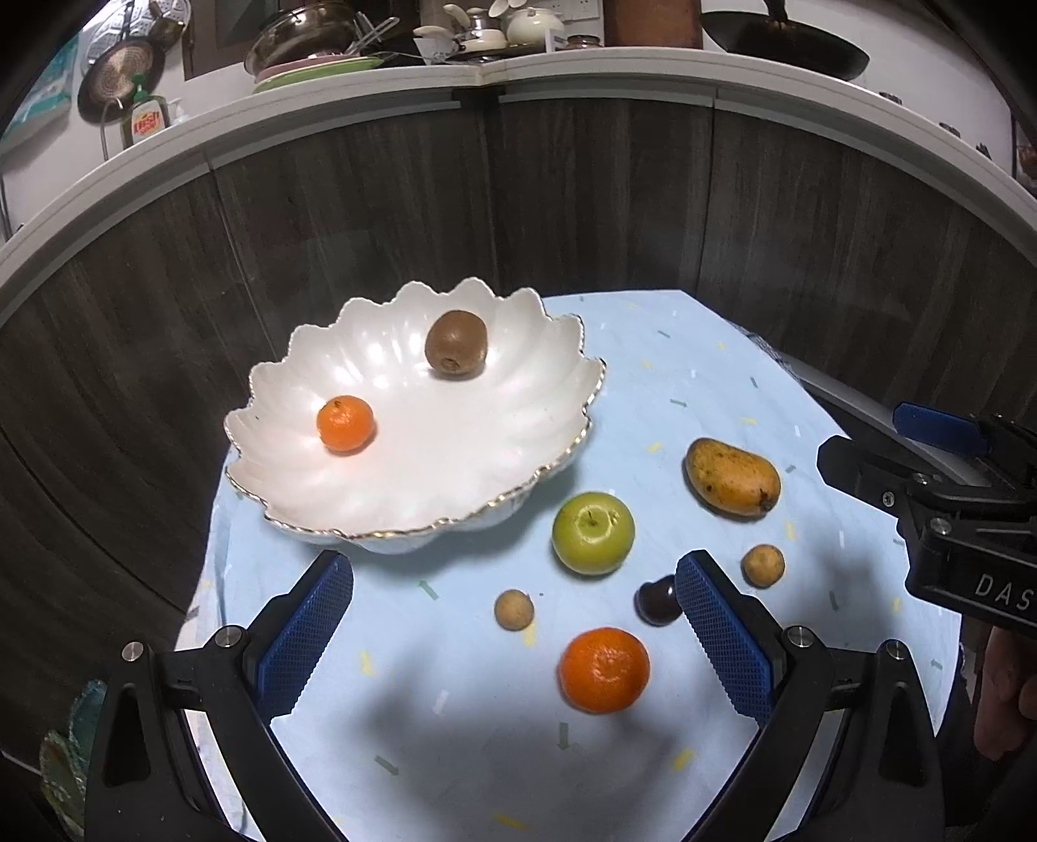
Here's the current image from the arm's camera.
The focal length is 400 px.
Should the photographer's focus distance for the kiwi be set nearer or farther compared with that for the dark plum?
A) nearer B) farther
B) farther
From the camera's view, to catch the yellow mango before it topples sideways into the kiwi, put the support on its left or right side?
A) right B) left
B) left
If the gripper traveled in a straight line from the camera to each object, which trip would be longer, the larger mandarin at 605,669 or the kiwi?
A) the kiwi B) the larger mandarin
A) the kiwi
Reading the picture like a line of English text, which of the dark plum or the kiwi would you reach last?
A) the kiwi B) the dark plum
B) the dark plum
